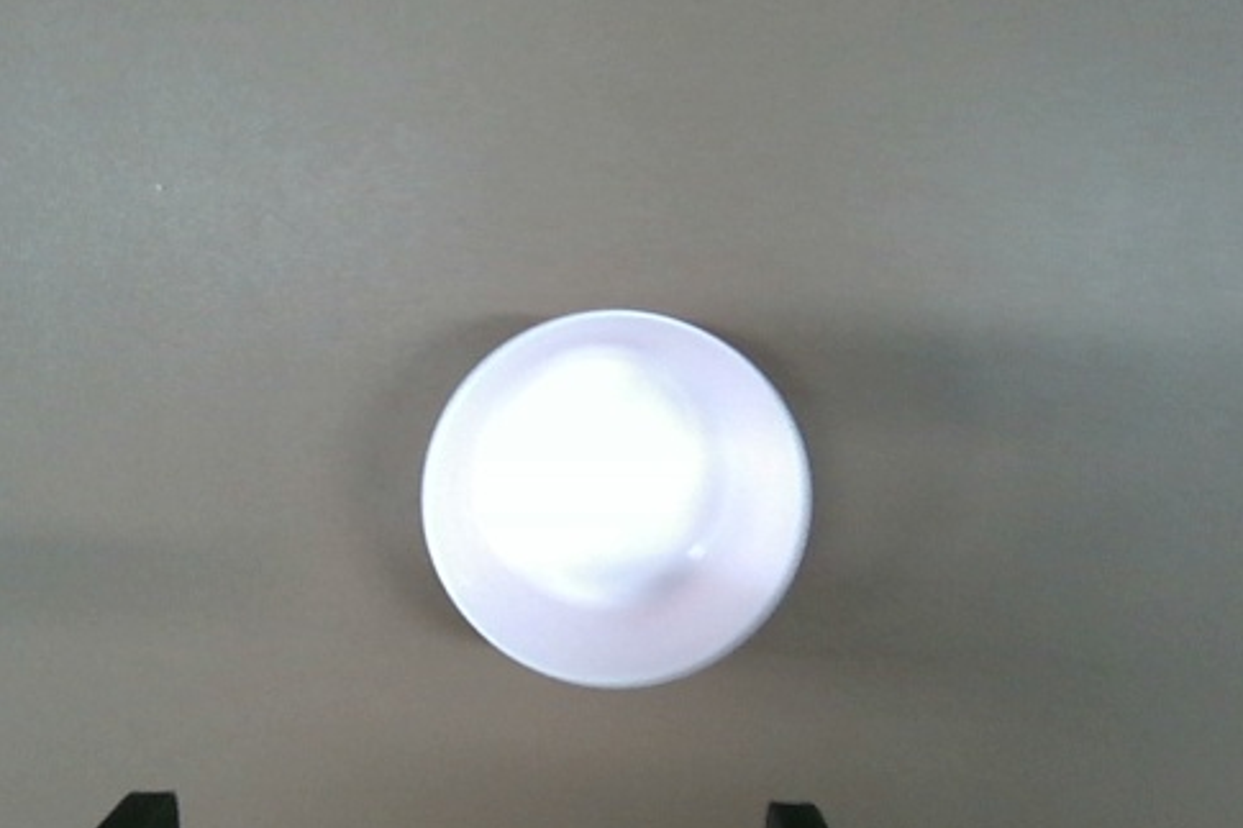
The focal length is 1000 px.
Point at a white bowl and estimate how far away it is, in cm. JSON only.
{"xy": [616, 496], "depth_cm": 35.0}
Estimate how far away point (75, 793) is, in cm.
37.2
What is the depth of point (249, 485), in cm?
35.2
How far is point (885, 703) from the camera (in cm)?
36.7
